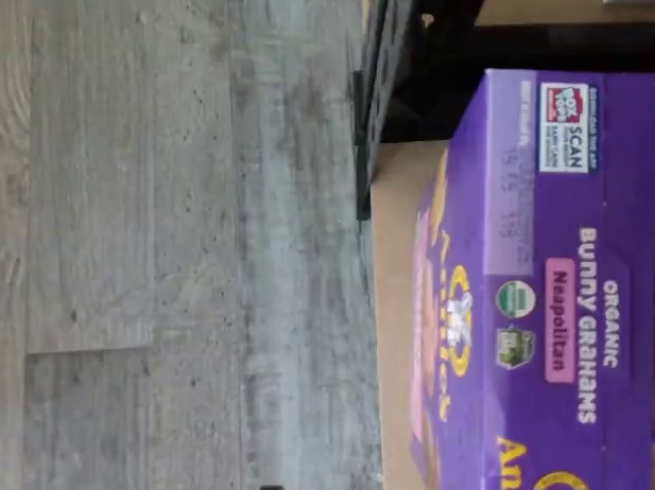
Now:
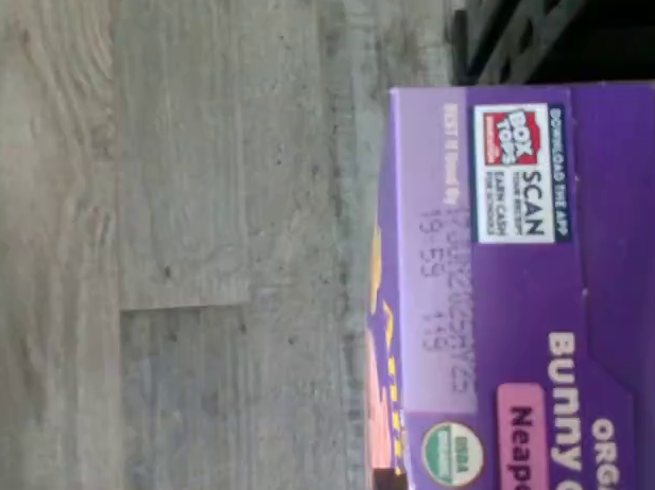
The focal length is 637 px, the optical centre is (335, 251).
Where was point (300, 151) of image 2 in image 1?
[209, 198]
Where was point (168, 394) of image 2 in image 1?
[68, 436]
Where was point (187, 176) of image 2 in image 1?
[98, 221]
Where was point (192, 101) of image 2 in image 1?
[106, 150]
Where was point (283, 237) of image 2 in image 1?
[190, 280]
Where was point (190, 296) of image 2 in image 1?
[95, 338]
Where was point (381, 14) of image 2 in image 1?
[289, 72]
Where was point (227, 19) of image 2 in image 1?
[143, 75]
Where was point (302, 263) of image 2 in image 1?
[206, 306]
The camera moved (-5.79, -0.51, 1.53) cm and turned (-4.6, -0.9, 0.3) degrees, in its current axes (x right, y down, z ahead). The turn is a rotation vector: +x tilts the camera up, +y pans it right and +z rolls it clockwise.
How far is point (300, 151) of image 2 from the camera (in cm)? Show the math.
In image 1: (209, 198)
Lens distortion: small
With the camera's turn undone = (209, 198) rotated by (4.6, 0.9, -0.3) degrees = (218, 147)
Shift in x = 218 - 300 = -82 px
Pixels from centre = 218 - 335 = -117 px
Depth = (focal length × move right - pixels from centre × move ahead) / shift = (637 × (-5.79) - (-117) × 1.53) / (-82) = (-3688.23 - (-179.01)) / (-82) = -3509.22 / (-82) = 42.8 cm
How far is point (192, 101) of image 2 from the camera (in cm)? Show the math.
In image 1: (106, 150)
Lens distortion: small
With the camera's turn undone = (106, 150) rotated by (4.6, 0.9, -0.3) degrees = (113, 99)
Shift in x = 113 - 192 = -79 px
Pixels from centre = 113 - 335 = -222 px
Depth = (focal length × move right - pixels from centre × move ahead) / shift = (637 × (-5.79) - (-222) × 1.53) / (-79) = (-3688.23 - (-339.66)) / (-79) = -3348.57 / (-79) = 42.4 cm
